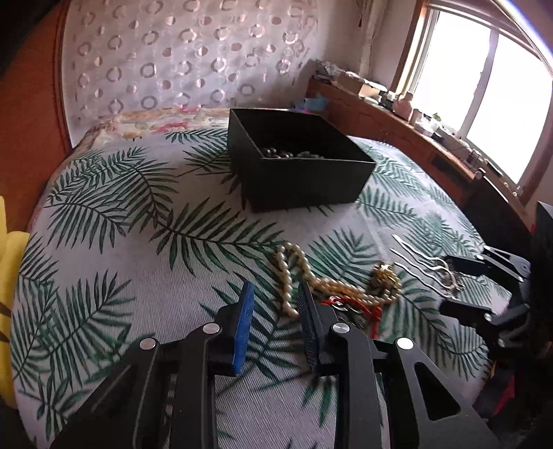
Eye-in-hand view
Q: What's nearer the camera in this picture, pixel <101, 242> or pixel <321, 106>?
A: pixel <101, 242>
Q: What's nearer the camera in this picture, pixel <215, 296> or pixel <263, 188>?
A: pixel <215, 296>
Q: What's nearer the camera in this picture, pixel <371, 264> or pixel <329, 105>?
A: pixel <371, 264>
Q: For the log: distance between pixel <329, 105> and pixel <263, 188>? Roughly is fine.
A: 195 cm
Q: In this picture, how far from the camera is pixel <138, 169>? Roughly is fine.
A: 20 cm
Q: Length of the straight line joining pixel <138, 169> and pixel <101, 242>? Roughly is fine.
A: 11 cm
